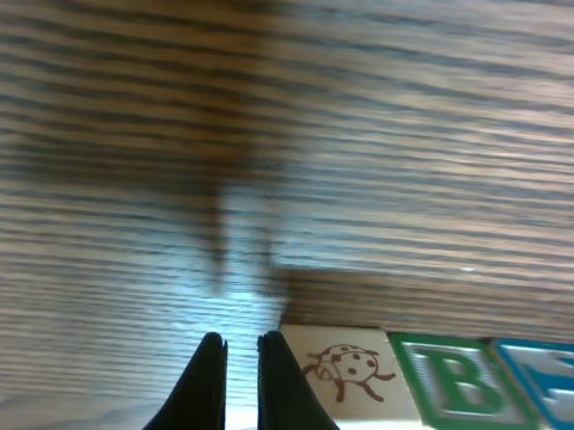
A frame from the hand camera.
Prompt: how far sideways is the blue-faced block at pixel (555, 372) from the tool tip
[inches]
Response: 3.5 inches to the right

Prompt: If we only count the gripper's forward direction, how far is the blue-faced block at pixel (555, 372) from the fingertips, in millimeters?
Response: approximately 6 millimeters

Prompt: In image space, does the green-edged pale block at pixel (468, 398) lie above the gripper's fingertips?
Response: no

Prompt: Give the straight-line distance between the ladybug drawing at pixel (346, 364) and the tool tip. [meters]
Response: approximately 0.029 meters

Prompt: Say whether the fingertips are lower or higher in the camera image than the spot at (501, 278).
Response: lower

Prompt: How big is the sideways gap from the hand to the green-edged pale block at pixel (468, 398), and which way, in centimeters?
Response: 5.9 centimeters to the right

